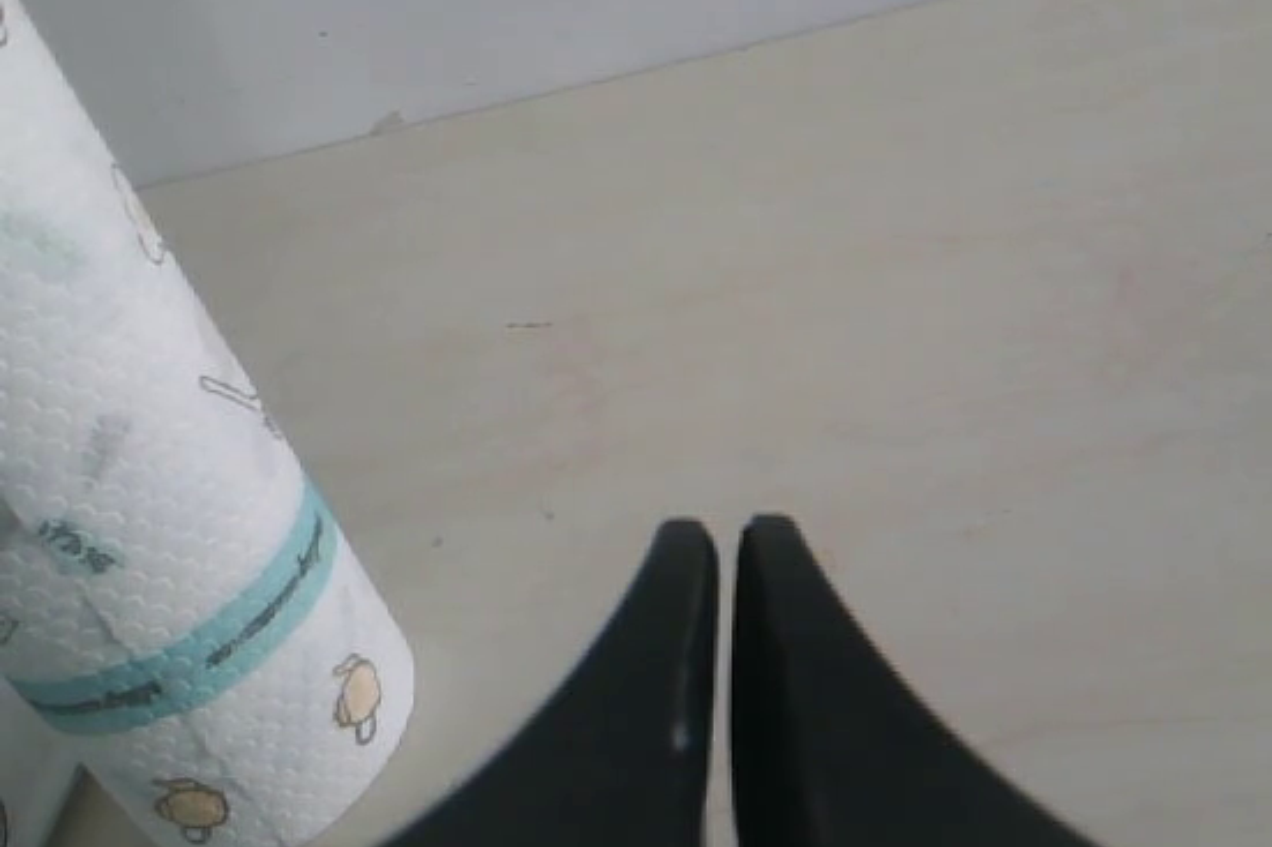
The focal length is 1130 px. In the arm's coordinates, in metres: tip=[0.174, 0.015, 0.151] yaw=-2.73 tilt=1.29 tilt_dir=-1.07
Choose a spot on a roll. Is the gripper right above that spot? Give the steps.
Roll: pixel (162, 575)
Going straight down, the gripper lands: below the image
Offset right in the image ≈ -0.153 m
Offset up in the image ≈ 0.093 m
Image right, in the arm's axes = (cos(yaw), sin(yaw)) = (cos(-2.73), sin(-2.73)) = (-0.916, -0.400)
Image up, in the arm's axes = (-sin(yaw), cos(yaw)) = (0.400, -0.916)
Move = offset right · image right + offset up · image up = -0.153 · (-0.916, -0.400) + 0.093 · (0.400, -0.916) = (0.177, -0.024) m
New position = tip + move = (0.174, 0.015) + (0.177, -0.024) = (0.351, -0.009) m
Length of the move = √(0.177² + (-0.024)²) = 0.179 m
Lined up (within 0.02 m)? 0.179 ≥ 0.02, so no
